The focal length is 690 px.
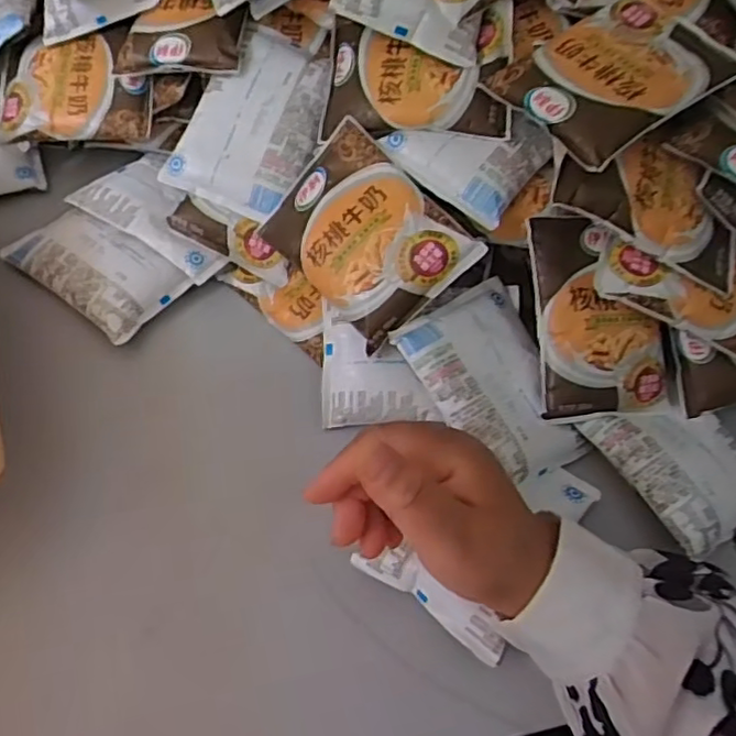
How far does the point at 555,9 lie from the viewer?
462mm

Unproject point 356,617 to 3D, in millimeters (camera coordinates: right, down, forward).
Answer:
(-6, 144, 397)

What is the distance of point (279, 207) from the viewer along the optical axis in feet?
1.549

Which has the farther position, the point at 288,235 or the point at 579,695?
the point at 288,235

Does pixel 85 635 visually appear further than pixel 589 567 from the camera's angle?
Yes

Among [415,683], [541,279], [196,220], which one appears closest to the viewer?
[415,683]

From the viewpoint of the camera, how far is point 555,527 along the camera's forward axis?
13.14 inches

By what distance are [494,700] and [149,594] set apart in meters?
0.205

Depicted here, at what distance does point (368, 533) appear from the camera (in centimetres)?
34.8

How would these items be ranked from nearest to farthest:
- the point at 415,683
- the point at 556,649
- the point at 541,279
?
the point at 556,649 < the point at 415,683 < the point at 541,279

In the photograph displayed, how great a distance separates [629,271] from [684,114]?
0.102m

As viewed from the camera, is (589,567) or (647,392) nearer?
(589,567)

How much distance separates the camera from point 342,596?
0.401 m

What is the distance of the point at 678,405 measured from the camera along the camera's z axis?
0.447 meters

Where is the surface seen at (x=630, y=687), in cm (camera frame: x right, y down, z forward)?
(12.2, 14.8, 31.7)

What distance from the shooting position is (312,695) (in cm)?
38.7

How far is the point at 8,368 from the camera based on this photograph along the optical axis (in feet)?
1.494

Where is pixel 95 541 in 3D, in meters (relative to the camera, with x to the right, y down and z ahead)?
(-0.165, 0.105, 0.417)

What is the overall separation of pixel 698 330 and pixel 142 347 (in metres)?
0.364

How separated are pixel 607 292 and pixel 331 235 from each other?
0.176 metres

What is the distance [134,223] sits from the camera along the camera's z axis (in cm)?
49.4

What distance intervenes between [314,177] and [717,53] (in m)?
0.258

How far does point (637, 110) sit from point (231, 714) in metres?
0.408
